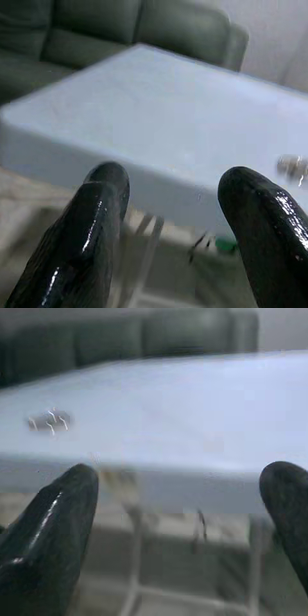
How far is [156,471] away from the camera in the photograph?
19.5 centimetres

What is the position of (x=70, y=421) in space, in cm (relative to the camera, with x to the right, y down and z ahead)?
(-9.8, -4.8, 30.9)

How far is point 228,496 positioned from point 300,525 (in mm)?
108

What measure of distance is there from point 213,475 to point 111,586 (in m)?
0.904

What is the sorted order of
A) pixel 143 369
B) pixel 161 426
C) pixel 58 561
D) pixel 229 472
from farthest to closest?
pixel 143 369, pixel 161 426, pixel 229 472, pixel 58 561

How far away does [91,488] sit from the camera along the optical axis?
0.307ft

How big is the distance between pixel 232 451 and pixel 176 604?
0.815 meters

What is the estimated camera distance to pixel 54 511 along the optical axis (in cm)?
6.6

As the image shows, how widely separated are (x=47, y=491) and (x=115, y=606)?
0.938 m

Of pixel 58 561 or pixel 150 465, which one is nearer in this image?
pixel 58 561

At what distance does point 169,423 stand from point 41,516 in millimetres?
225

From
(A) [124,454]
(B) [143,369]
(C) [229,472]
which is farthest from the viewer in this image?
(B) [143,369]

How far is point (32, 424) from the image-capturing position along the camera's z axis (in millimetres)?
307

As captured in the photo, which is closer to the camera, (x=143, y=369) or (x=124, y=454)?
(x=124, y=454)

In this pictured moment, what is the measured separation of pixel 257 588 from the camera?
2.199 ft

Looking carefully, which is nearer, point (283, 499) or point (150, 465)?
point (283, 499)

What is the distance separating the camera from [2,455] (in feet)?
0.804

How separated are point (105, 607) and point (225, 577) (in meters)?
0.422

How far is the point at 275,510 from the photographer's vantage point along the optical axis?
0.297 feet

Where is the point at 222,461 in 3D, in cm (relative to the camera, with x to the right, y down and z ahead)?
(5.0, 0.0, 18.7)

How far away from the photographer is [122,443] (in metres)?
0.235

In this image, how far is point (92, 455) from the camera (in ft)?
0.708

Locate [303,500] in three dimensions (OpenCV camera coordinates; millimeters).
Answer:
(43, 11, 73)
